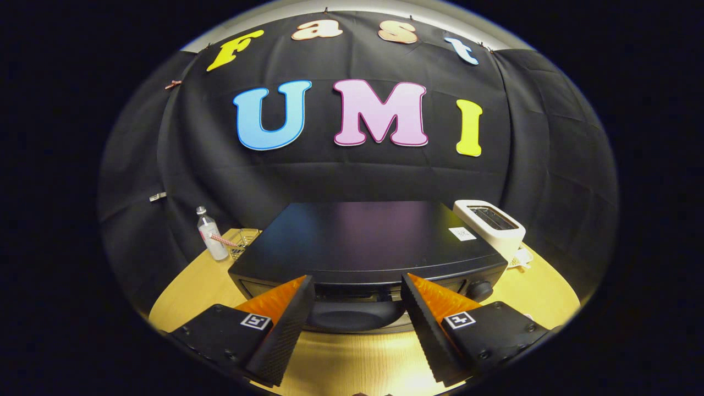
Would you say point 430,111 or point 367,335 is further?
point 430,111

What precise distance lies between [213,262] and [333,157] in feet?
1.892

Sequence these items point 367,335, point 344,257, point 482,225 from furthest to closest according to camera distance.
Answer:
point 482,225, point 367,335, point 344,257

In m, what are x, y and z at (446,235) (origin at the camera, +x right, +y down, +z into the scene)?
(0.119, 0.045, 0.215)

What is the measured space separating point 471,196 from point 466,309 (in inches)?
32.57

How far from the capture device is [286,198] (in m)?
0.641

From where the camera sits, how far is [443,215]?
271mm

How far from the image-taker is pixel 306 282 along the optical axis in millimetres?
124

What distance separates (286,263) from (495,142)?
100.1cm

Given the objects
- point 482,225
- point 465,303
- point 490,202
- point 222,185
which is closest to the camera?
point 465,303

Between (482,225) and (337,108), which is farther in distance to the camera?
(337,108)

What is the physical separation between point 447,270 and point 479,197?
0.794m

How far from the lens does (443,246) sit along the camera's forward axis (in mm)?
192

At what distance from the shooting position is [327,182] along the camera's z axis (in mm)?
643

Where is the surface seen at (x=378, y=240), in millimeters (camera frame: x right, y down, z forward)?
(26, 48, 212)

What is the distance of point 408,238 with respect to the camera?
212 mm

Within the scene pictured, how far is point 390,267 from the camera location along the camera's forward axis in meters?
0.164

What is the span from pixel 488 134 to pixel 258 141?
1006 mm

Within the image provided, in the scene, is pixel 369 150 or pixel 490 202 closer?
pixel 369 150

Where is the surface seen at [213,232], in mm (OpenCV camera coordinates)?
(-386, 83, 366)

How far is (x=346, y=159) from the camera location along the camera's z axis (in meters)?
0.623

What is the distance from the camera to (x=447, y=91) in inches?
21.56

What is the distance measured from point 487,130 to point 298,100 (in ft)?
2.755
